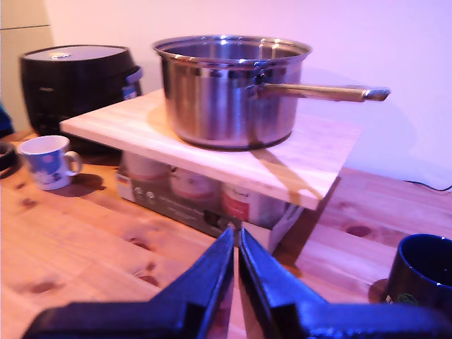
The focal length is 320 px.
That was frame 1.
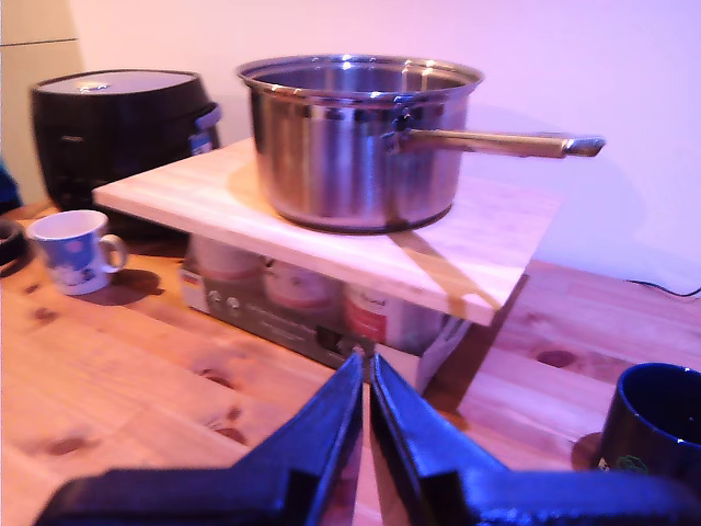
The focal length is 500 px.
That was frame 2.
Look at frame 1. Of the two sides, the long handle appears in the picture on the right.
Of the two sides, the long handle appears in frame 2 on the right.
